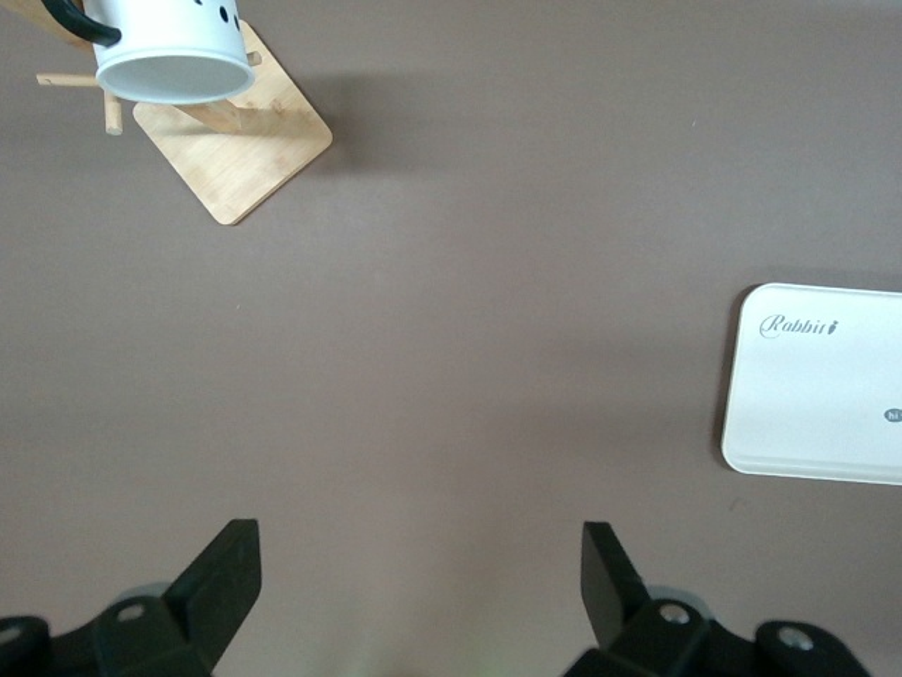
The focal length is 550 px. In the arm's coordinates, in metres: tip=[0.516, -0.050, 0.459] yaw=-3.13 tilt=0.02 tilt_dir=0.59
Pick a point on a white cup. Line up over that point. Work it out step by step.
White cup: at (176, 52)
Where the gripper would land: (452, 359)
Error right in the picture ~ -0.149 m
Error up in the picture ~ 0.220 m
Picture right, in the arm's axes = (cos(yaw), sin(yaw)) = (cos(-3.13), sin(-3.13)) = (-1.000, -0.012)
Picture up, in the arm's axes = (-sin(yaw), cos(yaw)) = (0.012, -1.000)
Move = error right * picture right + error up * picture up = -0.149 * (-1.000, -0.012) + 0.220 * (0.012, -1.000) = (0.152, -0.218) m
New position = tip + move = (0.516, -0.050) + (0.152, -0.218) = (0.668, -0.268) m
Length of the move = sqrt(0.152**2 + (-0.218)**2) = 0.266 m
Lined up before the move (within 0.02 m)? 0.266 >= 0.02, so no
